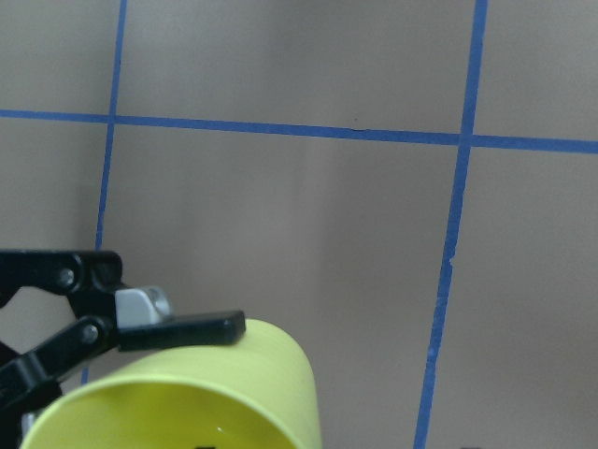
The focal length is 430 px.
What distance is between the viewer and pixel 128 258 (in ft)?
1.63

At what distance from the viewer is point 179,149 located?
470 mm

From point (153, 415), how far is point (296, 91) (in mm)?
323

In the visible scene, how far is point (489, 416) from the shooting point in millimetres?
360

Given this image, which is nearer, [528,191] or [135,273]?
[528,191]

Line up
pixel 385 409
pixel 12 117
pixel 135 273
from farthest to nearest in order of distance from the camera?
pixel 12 117, pixel 135 273, pixel 385 409

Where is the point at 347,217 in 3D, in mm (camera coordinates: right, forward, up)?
(45, 402, 5)

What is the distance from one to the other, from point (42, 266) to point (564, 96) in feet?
1.22

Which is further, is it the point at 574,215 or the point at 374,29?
the point at 374,29

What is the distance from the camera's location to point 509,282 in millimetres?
353

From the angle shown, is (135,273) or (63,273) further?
(135,273)

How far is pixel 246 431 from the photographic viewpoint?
0.20m

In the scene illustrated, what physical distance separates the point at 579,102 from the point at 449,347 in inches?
8.77

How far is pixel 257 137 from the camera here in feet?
1.43

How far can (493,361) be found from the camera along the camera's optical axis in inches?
14.10

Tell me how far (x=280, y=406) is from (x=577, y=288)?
30.3 cm

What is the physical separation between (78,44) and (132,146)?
0.505 ft

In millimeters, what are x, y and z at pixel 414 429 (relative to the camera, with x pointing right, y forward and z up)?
(102, 382, -183)

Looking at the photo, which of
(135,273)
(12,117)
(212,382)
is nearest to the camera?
(212,382)

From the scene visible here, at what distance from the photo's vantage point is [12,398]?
162mm

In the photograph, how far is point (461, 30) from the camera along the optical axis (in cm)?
36.6

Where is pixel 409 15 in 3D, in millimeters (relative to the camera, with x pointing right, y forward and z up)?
(98, 381, 183)

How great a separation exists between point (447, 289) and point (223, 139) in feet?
0.86
